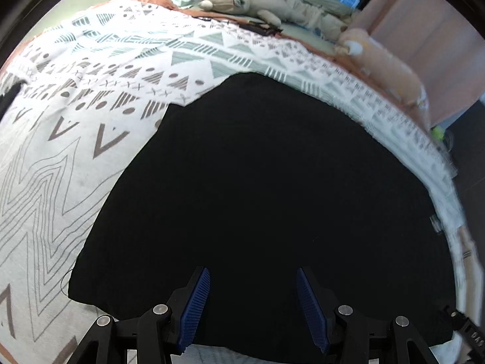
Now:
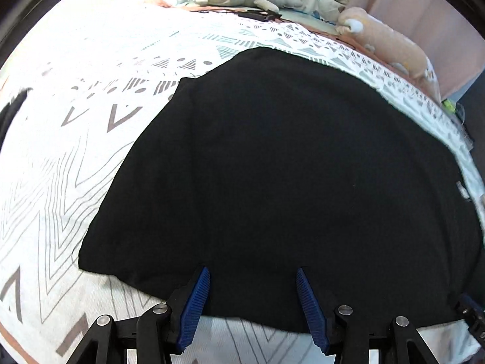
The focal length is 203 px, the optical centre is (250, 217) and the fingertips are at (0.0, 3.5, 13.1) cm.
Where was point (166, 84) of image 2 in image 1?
[155, 106]
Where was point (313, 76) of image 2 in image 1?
[303, 109]
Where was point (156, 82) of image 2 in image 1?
[145, 101]
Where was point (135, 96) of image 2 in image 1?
[122, 117]
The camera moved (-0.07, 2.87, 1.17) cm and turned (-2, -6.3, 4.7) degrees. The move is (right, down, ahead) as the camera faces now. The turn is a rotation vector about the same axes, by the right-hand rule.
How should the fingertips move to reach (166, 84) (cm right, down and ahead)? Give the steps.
Same point in image 1: (155, 106)
Lens distortion: too large to triangulate
Depth by eye: about 18.1 cm
Right of the camera: about -9.6 cm
Down from the camera: about -15.2 cm
Offset = (right, down, depth) - fingertips = (-9.6, -15.2, 18.1) - (0.0, 3.5, 13.1) = (-9.6, -18.7, 5.0) cm
Between the fingers? no
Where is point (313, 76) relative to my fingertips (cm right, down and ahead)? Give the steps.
Same point in image 1: (303, 109)
Lens distortion: too large to triangulate
Depth by eye: about 22.6 cm
Right of the camera: about 8.9 cm
Down from the camera: about -20.0 cm
Offset = (right, down, depth) - fingertips = (8.9, -20.0, 22.6) - (0.0, 3.5, 13.1) = (8.9, -23.5, 9.5) cm
Between the fingers? no
